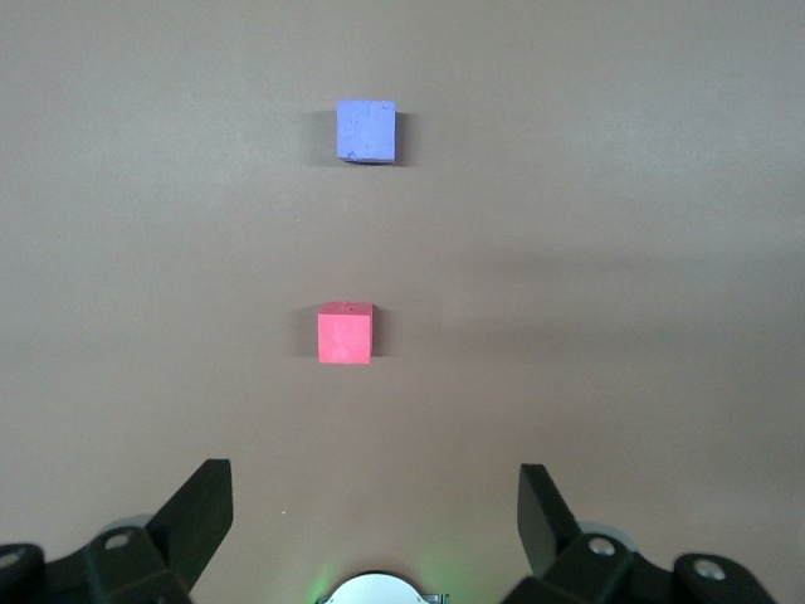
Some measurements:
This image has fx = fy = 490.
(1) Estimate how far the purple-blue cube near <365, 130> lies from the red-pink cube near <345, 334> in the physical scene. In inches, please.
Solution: approx 8.9 inches
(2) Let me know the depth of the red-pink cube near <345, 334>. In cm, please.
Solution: Maybe 56.4 centimetres.
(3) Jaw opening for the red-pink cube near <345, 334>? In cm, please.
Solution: The red-pink cube near <345, 334>: about 6.4 centimetres.
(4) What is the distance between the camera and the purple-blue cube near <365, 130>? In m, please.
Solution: The camera is 0.514 metres from the purple-blue cube near <365, 130>.
